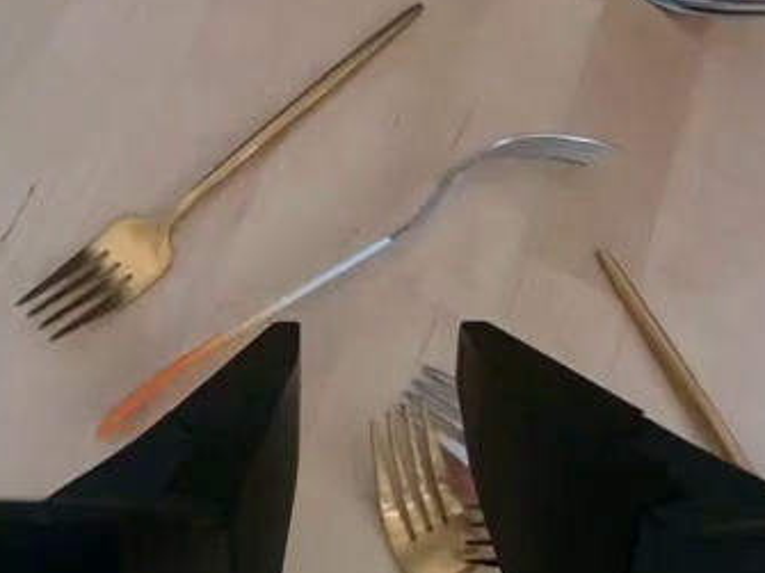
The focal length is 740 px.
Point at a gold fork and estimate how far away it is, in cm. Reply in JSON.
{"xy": [435, 533], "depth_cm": 23.2}
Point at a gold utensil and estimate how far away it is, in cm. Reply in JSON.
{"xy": [115, 268], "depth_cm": 23.8}
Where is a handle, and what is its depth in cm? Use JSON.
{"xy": [364, 53], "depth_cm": 28.0}
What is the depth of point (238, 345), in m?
0.241
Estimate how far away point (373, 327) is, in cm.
25.1
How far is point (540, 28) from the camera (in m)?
0.301
